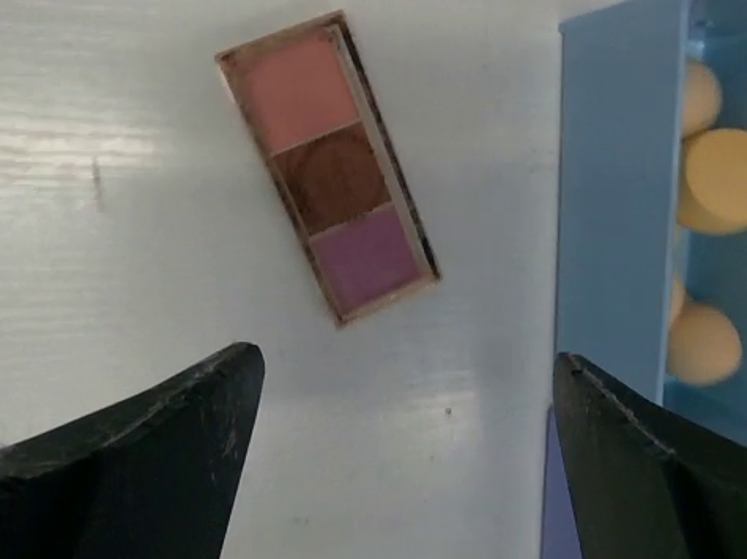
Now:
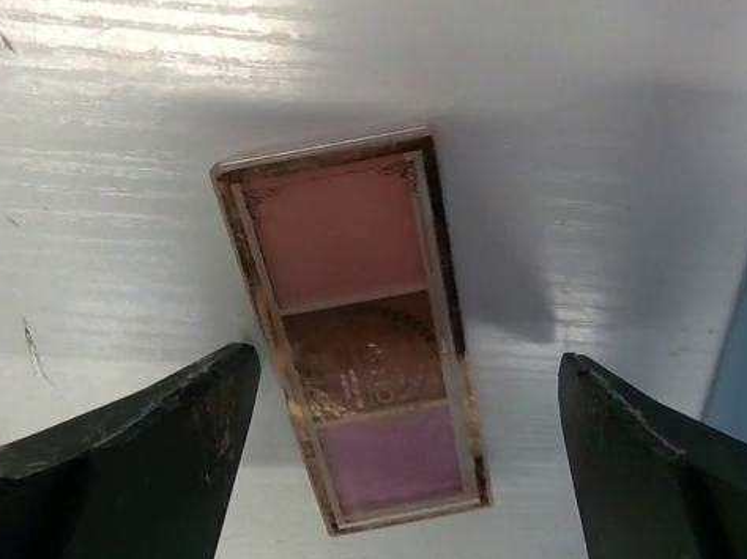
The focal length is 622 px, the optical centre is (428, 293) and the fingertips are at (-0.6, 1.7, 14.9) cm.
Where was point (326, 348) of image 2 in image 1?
[307, 171]
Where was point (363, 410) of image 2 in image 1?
[339, 219]
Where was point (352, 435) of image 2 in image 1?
[336, 241]
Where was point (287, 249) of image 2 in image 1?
[271, 102]
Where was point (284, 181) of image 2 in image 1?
[260, 56]
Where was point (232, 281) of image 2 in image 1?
[235, 135]
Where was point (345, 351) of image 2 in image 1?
[320, 172]
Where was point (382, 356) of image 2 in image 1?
[344, 172]
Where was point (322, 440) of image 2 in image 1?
[317, 249]
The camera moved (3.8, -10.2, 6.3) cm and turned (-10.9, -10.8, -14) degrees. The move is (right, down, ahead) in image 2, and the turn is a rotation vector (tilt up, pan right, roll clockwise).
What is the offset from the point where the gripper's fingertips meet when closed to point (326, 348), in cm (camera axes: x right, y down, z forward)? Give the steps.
In image 1: (307, 171)
Lens distortion: small
With the camera's turn undone = (307, 171) rotated by (10.9, 10.8, 14) degrees = (471, 32)
Disparity in y = 32 − 348 = -316 px
Pixels from centre = 32 − 293 = -261 px
Depth = (focal length × move down − pixels from centre × move ahead) / disparity = (622 × (-10.2) − (-261) × 6.3) / (-316) = (-6344.4 − (-1644.3)) / (-316) = -4700.1 / (-316) = 14.9 cm
Right of the camera = (x − centre x) × depth / focal length = (326 − 428) × 14.9 / 622 = -2.4 cm
Down from the camera = (y − centre y) × depth / focal length = (348 − 293) × 14.9 / 622 = 1.3 cm
Offset = (right, down, depth) − fingertips = (-2.4, 1.3, 14.9) − (-0.6, 1.7, 14.9) = (-1.8, -0.4, 0.0) cm
Between the fingers? yes
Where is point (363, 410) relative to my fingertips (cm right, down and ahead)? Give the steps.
In image 1: (339, 219)
Lens distortion: small
With the camera's turn undone = (339, 219) rotated by (10.9, 10.8, 14) degrees = (491, 91)
Disparity in y = 91 − 410 = -319 px
Pixels from centre = 91 − 293 = -202 px
Depth = (focal length × move down − pixels from centre × move ahead) / disparity = (622 × (-10.2) − (-202) × 6.3) / (-319) = (-6344.4 − (-1272.6)) / (-319) = -5071.8 / (-319) = 15.9 cm
Right of the camera = (x − centre x) × depth / focal length = (363 − 428) × 15.9 / 622 = -1.7 cm
Down from the camera = (y − centre y) × depth / focal length = (410 − 293) × 15.9 / 622 = 3.0 cm
Offset = (right, down, depth) − fingertips = (-1.7, 3.0, 15.9) − (-0.6, 1.7, 14.9) = (-1.1, 1.3, 1.0) cm
Between the fingers? maybe
